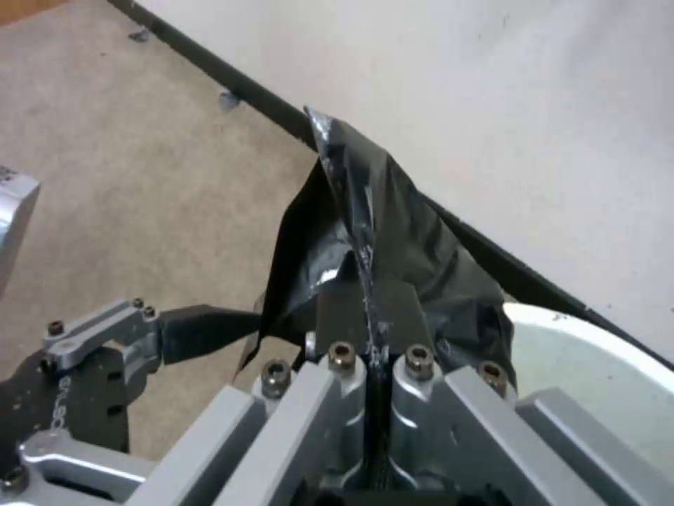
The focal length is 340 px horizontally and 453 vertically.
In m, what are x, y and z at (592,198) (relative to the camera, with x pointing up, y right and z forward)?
(0.053, 0.318, 0.421)

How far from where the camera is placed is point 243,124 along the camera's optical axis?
868 millimetres

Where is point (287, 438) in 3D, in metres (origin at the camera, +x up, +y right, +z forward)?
(-0.028, -0.010, 0.069)

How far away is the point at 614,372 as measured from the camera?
212 millimetres

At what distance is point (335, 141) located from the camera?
143 millimetres

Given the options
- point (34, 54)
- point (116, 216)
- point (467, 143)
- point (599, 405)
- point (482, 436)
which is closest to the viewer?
point (482, 436)

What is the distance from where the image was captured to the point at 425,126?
0.54 meters

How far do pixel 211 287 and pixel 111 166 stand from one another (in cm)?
39.4

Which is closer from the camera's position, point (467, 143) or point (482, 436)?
point (482, 436)

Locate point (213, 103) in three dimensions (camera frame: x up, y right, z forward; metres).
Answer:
(0.304, -0.332, 0.911)

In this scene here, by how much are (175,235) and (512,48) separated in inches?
25.26

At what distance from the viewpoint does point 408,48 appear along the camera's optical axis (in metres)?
0.50

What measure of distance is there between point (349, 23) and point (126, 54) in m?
0.85

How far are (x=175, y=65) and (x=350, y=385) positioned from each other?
1.12 meters

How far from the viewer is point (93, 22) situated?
3.729 ft

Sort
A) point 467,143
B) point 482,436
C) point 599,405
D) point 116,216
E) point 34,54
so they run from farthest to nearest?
point 34,54
point 116,216
point 467,143
point 599,405
point 482,436

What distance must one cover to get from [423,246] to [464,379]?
0.07m

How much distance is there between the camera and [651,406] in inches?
7.88

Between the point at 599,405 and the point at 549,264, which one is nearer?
the point at 599,405

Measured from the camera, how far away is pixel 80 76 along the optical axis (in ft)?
3.22

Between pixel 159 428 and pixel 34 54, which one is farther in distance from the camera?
pixel 34 54

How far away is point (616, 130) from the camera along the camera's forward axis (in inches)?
14.69
